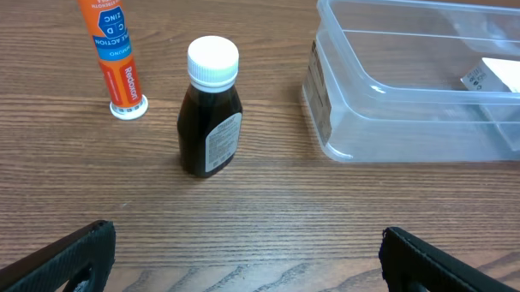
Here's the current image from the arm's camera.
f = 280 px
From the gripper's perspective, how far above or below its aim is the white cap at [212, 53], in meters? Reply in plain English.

Just 0.046 m up.

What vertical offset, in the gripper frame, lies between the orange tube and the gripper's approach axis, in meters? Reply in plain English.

It's 0.055 m up.

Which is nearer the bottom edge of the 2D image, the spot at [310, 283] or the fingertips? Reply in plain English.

The spot at [310, 283] is closer to the bottom edge than the fingertips.

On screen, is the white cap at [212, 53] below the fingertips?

No.

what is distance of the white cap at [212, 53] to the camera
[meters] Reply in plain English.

Somewhere near 0.156 m.

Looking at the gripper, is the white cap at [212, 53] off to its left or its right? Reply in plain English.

Left!

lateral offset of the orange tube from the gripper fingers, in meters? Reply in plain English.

About 0.093 m left, I think.

